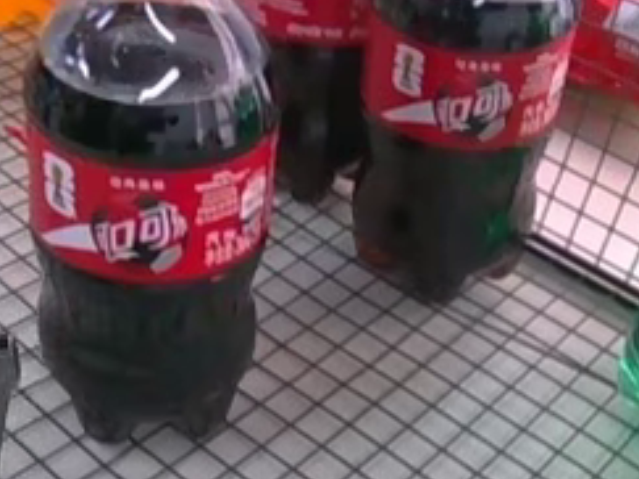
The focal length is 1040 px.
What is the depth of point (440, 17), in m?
0.290
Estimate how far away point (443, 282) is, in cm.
35.1
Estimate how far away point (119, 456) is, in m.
0.297
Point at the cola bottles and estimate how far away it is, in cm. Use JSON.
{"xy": [145, 180], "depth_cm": 23.9}
